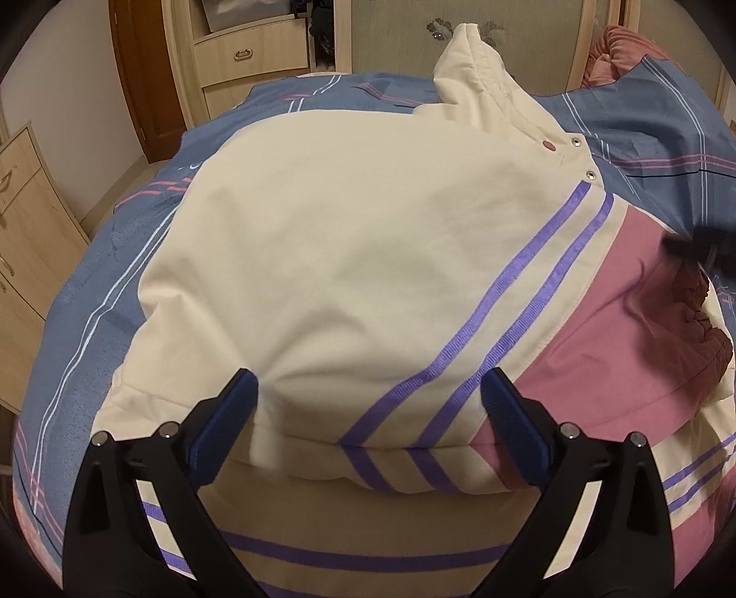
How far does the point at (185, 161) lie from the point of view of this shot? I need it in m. 0.323
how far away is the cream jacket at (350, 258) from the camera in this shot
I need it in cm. 10.5
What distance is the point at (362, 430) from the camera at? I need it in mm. 96
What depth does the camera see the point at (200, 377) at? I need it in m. 0.100
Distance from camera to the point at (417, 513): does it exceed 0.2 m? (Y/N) N
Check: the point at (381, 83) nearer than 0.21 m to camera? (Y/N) N
